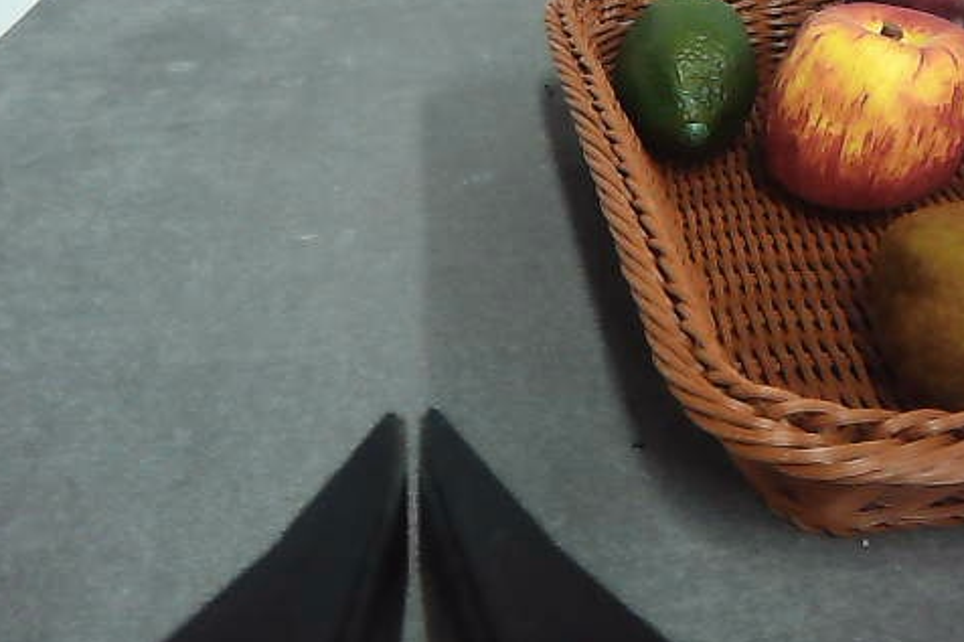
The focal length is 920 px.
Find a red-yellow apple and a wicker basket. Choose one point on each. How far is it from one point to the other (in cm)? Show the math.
Red-yellow apple: pixel (877, 86), depth: about 30.2 cm
Wicker basket: pixel (744, 276), depth: about 31.6 cm
Difference in the image plane: about 7.4 cm
Depth difference = 31.6 - 30.2 = 1.4 cm
Distance = sqrt(difference in the image plane^2 + depth difference^2) = sqrt(7.4^2 + 1.4^2) = 7.5 cm
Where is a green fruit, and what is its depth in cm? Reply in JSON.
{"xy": [685, 65], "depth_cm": 35.3}
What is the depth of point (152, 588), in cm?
23.8
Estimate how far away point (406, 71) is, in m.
0.504
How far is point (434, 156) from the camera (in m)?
0.419
